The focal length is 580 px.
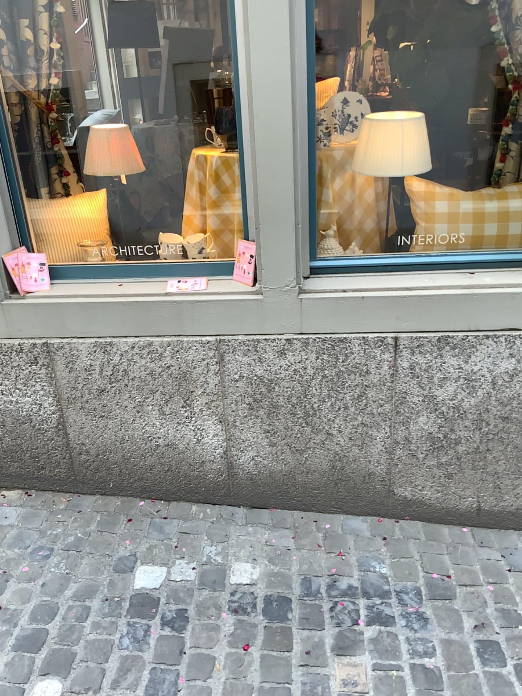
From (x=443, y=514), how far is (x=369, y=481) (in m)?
0.32

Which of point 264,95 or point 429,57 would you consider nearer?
point 264,95

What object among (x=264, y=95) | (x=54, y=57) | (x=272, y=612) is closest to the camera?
(x=264, y=95)

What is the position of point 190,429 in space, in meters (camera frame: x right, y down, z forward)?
(-0.26, 0.34, 2.19)

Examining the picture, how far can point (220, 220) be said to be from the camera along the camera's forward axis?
2336 millimetres

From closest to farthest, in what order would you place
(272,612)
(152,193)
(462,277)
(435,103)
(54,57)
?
(272,612) → (462,277) → (54,57) → (435,103) → (152,193)

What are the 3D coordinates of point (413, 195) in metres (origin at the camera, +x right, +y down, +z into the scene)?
(0.56, -0.53, 2.12)

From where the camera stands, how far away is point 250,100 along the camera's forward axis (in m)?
1.77

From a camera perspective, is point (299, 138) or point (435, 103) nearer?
point (299, 138)

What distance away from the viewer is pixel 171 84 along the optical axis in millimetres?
3334

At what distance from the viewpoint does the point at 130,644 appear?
1720 millimetres

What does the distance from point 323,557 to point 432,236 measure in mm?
1217

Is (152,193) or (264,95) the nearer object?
(264,95)

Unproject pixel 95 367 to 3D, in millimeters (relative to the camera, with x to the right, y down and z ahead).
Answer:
(-605, 98, 2119)

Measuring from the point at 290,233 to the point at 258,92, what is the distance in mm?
447

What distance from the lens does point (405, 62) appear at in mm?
3148

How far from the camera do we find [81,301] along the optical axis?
2.05 metres

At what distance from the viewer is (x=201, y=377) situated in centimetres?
210

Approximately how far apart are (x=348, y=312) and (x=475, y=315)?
42 centimetres

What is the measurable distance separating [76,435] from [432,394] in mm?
1351

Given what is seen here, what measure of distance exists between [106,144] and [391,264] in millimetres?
1099

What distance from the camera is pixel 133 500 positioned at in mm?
2291

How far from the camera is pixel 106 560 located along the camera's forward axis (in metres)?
2.01
